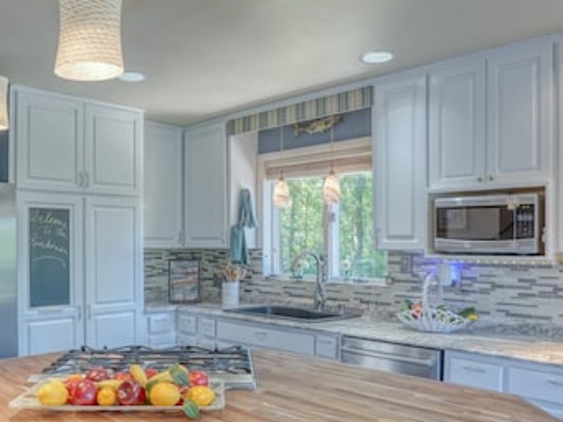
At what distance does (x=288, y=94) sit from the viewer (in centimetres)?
389

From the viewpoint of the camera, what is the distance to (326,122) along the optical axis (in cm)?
409

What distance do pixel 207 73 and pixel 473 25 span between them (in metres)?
1.47

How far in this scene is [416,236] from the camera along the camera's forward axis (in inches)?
129

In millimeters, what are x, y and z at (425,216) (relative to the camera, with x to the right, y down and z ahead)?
(808, 40, 3235)

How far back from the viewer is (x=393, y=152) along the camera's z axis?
134 inches

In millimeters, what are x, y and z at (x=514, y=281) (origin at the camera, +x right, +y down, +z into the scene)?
(1269, 392, 3135)

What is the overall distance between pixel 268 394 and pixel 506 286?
200cm

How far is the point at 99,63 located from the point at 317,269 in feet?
9.08

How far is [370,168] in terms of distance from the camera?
3890 millimetres

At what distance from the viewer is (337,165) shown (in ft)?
13.3

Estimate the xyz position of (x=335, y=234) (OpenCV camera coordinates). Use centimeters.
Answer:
(39, 18, 413)

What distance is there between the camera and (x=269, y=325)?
11.7ft

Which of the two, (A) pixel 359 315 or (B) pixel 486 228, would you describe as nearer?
(B) pixel 486 228

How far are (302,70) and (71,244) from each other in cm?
192

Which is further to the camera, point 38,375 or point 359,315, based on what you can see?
point 359,315

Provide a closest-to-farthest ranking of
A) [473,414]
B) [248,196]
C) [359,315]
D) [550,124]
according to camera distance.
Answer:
[473,414], [550,124], [359,315], [248,196]

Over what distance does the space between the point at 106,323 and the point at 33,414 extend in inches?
99.6

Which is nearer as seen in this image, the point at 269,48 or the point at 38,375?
the point at 38,375

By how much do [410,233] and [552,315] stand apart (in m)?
0.85

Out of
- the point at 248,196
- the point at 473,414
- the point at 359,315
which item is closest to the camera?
the point at 473,414

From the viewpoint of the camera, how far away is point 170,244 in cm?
462
